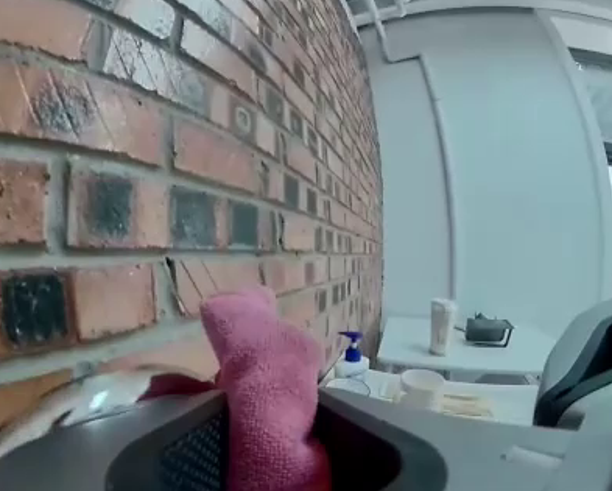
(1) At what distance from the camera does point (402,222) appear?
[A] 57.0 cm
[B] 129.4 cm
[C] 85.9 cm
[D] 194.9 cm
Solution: B
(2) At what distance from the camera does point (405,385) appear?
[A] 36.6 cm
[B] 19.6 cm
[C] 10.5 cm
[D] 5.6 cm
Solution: A
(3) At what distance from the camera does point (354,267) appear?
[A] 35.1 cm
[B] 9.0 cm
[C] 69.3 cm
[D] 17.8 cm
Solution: C
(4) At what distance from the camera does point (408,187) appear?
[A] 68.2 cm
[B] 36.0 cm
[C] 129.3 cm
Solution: C
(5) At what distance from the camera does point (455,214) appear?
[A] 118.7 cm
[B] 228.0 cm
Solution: A
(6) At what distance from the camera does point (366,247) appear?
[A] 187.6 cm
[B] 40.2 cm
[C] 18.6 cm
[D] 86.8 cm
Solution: D
